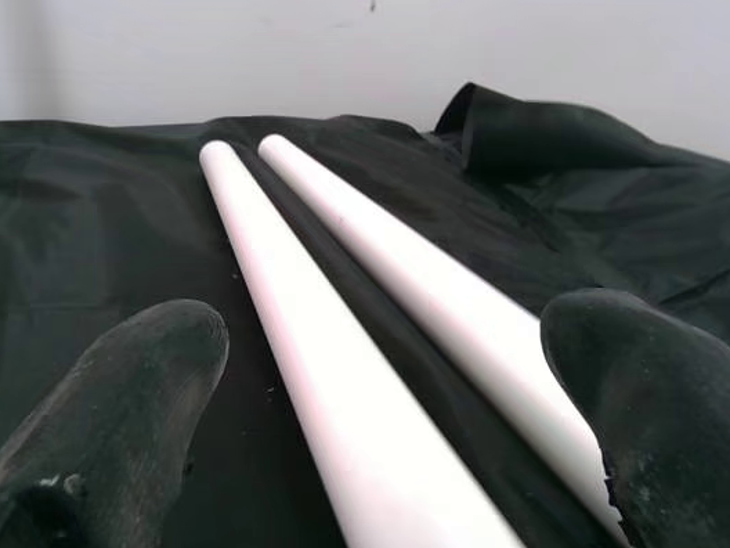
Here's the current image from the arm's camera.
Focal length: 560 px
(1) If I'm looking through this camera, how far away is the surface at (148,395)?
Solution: 6.9 cm
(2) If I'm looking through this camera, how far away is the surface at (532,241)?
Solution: 36.7 cm
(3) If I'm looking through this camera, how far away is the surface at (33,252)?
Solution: 28.1 cm
